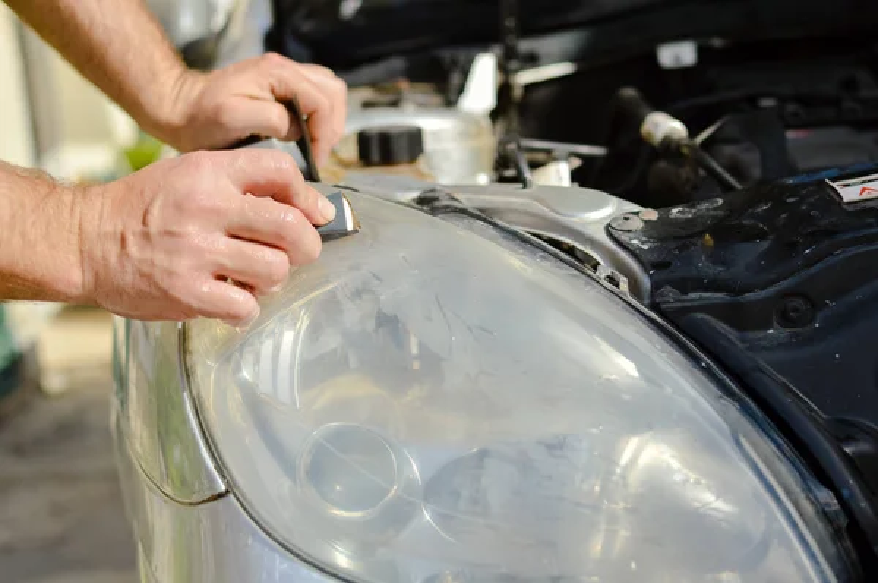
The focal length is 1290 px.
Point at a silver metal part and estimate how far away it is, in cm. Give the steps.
Position in the image: (536, 214)
Edges: (349, 176), (644, 270)
Apparent size = √((644 - 349)² + (270 - 176)²) = 310 px
Physical size ≈ 23.9 cm
Depth = focal length · physical size / apparent size = 1290 · 23.9 / 310 = 99.5 cm
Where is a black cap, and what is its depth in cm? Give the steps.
Position in the image: (389, 145)
Edges: (357, 147), (423, 142)
Apparent size = √((423 - 357)² + (147 - 142)²) = 66 px
Physical size ≈ 6.7 cm
Depth = focal length · physical size / apparent size = 1290 · 6.7 / 66 = 131.0 cm
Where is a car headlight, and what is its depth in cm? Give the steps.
Position in the image: (492, 424)
Edges: (188, 342), (826, 517)
Apparent size = √((826 - 188)² + (517 - 342)²) = 662 px
Physical size ≈ 44.3 cm
Depth = focal length · physical size / apparent size = 1290 · 44.3 / 662 = 86.3 cm
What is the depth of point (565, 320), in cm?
87.6
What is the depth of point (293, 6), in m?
1.622
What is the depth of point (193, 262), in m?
0.878
